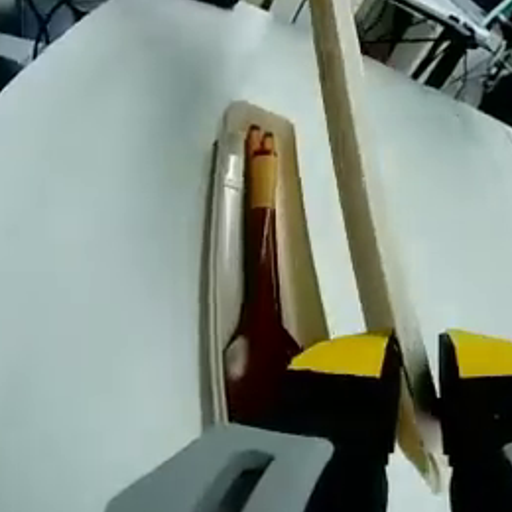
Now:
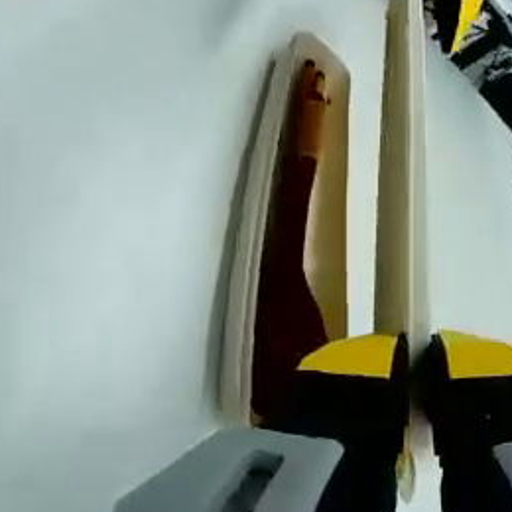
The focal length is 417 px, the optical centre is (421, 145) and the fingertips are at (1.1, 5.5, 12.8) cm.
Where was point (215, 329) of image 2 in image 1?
[204, 382]
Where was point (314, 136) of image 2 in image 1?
[266, 189]
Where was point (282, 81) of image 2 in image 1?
[226, 153]
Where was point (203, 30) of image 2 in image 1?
[146, 132]
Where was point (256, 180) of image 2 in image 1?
[216, 244]
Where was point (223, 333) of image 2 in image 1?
[210, 382]
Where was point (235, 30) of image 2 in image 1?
[175, 125]
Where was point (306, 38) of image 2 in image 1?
[240, 107]
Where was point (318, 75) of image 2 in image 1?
[265, 136]
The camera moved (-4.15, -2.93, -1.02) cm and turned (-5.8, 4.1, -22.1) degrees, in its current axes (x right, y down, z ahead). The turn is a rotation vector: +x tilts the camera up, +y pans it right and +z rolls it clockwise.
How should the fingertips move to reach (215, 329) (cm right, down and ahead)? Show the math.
In image 1: (204, 382)
Lens distortion: too large to triangulate
Estimated depth ~ 13.7 cm
Right of the camera ~ -8.1 cm
Down from the camera ~ 7.2 cm
From the fingertips = (right, down, depth) - fingertips = (-8.1, 7.2, 13.7) - (1.1, 5.5, 12.8) = (-9.2, 1.7, 0.9) cm
Between the fingers? no
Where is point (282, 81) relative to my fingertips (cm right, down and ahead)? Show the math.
In image 1: (226, 153)
Lens distortion: too large to triangulate
Estimated depth ~ 23.1 cm
Right of the camera ~ -8.1 cm
Down from the camera ~ -3.7 cm
From the fingertips = (right, down, depth) - fingertips = (-8.1, -3.7, 23.1) - (1.1, 5.5, 12.8) = (-9.2, -9.2, 10.3) cm
Between the fingers? no
